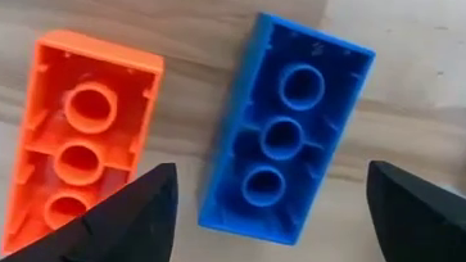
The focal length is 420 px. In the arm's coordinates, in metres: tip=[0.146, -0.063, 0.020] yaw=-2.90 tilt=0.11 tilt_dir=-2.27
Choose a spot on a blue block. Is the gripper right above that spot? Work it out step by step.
Blue block: pixel (284, 127)
Where the gripper would land: (269, 154)
Offset right in the picture ~ 0.005 m
Offset up in the picture ~ 0.007 m
Picture right, in the arm's axes = (cos(yaw), sin(yaw)) = (cos(-2.90), sin(-2.90)) = (-0.971, -0.239)
Picture up, in the arm's axes = (-sin(yaw), cos(yaw)) = (0.239, -0.971)
Move = offset right * picture right + offset up * picture up = 0.005 * (-0.971, -0.239) + 0.007 * (0.239, -0.971) = (-0.003, -0.008) m
New position = tip + move = (0.146, -0.063) + (-0.003, -0.008) = (0.143, -0.071) m
Length of the move = sqrt((-0.003)**2 + (-0.008)**2) = 0.009 m
Lined up (within 0.02 m)? 0.009 < 0.02, so yes
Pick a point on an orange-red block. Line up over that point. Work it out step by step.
Orange-red block: pixel (82, 150)
Where the gripper would land: (269, 154)
Offset right in the picture ~ -0.054 m
Offset up in the picture ~ 0.003 m
Picture right, in the arm's axes = (cos(yaw), sin(yaw)) = (cos(-2.90), sin(-2.90)) = (-0.971, -0.239)
Picture up, in the arm's axes = (-sin(yaw), cos(yaw)) = (0.239, -0.971)
Move = offset right * picture right + offset up * picture up = -0.054 * (-0.971, -0.239) + 0.003 * (0.239, -0.971) = (0.053, 0.010) m
New position = tip + move = (0.146, -0.063) + (0.053, 0.010) = (0.199, -0.053) m
Length of the move = sqrt(0.053**2 + 0.010**2) = 0.054 m
Lined up before moving (within 0.02 m)? 0.054 >= 0.02, so no
